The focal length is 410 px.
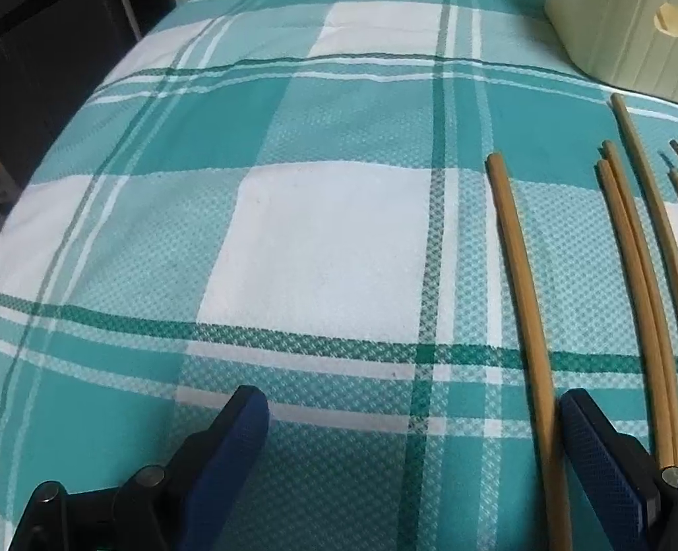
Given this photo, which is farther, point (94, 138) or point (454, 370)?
point (94, 138)

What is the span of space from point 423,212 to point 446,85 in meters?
0.087

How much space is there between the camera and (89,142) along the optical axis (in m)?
0.210

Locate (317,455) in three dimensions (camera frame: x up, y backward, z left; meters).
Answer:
(-0.051, -0.108, 0.008)

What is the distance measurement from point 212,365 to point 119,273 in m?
0.064

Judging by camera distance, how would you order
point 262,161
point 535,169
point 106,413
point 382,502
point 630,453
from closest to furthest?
point 630,453 < point 382,502 < point 106,413 < point 535,169 < point 262,161

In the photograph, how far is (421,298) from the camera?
129 millimetres

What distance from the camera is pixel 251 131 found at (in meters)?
0.185

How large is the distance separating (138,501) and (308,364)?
6.8 centimetres

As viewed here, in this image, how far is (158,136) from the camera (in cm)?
19.7

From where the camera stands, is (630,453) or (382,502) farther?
(382,502)

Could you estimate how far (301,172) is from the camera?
0.165 m

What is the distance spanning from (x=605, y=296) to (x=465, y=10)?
23.0 centimetres

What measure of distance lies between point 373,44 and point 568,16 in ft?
0.414

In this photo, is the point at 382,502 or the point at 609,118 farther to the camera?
the point at 609,118

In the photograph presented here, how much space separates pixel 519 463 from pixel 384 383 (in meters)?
0.046

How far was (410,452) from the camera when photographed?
10.5 centimetres

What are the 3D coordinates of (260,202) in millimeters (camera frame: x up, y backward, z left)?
(29, -159, 32)

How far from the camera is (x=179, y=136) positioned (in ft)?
0.632

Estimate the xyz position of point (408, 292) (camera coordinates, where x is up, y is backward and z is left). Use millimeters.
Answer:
(-5, -130, -22)

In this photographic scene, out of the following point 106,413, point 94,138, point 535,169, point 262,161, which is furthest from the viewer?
point 94,138

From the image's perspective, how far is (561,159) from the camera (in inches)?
6.01

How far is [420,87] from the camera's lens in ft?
0.614
